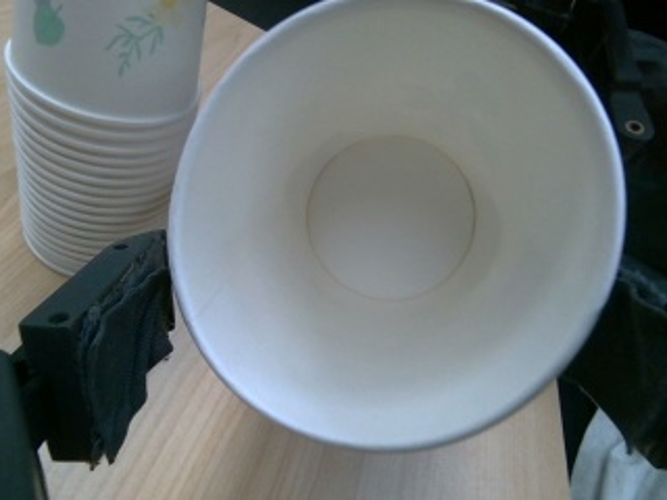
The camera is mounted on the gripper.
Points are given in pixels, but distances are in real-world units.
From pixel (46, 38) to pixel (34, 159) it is 53 mm.
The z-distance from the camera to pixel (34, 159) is 172 mm.
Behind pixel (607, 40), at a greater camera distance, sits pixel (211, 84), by 226 mm.
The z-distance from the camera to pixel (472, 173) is 112 mm.
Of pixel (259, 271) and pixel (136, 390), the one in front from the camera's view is pixel (136, 390).
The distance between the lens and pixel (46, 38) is 139 mm.
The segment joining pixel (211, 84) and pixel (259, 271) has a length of 323 mm.
